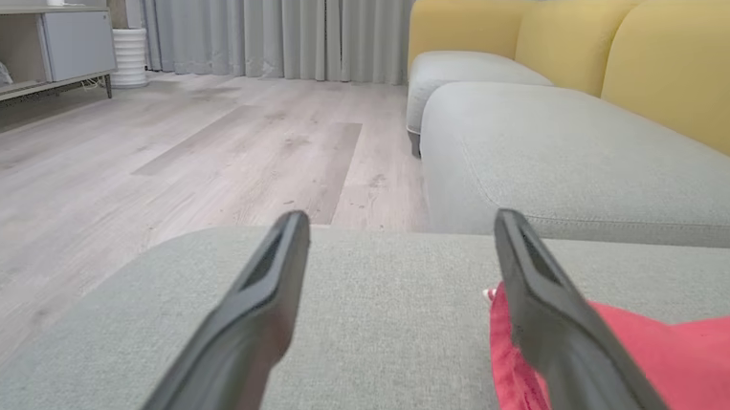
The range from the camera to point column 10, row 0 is 92.7in.
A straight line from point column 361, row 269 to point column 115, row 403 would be 7.5in long.
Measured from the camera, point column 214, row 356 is 2.7in away.
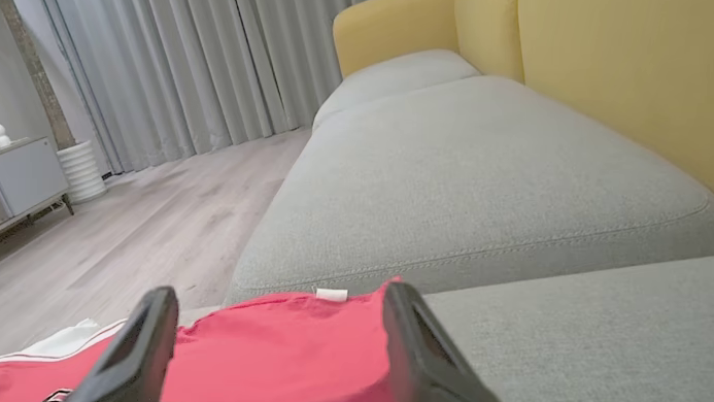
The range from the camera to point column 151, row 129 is 148.1in.
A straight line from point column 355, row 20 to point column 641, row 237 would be 100.3in long.
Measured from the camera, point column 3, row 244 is 100.9in away.
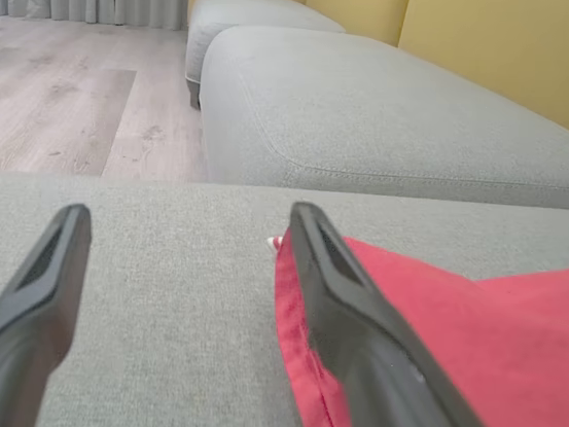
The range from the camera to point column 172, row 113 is 68.5in.
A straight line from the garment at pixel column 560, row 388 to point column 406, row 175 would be 17.3in long.
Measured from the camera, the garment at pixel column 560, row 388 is 8.6in away.
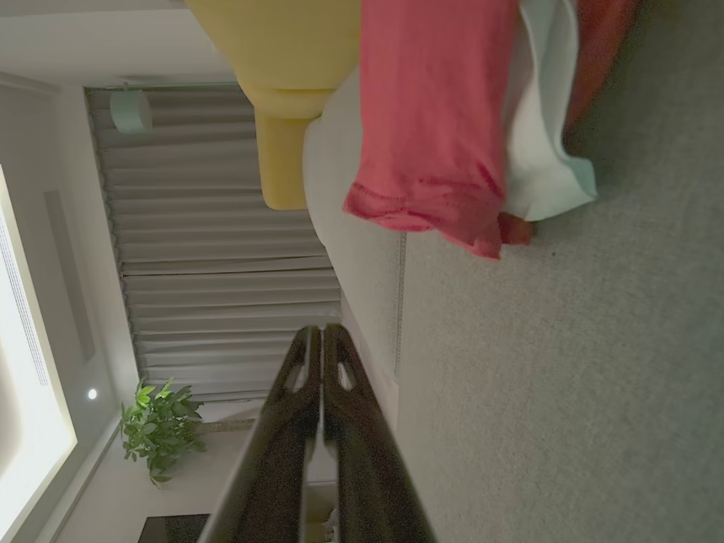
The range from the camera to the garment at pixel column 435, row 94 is 6.2in.
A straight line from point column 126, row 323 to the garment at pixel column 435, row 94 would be 162.9in long.
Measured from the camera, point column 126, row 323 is 142.3in away.
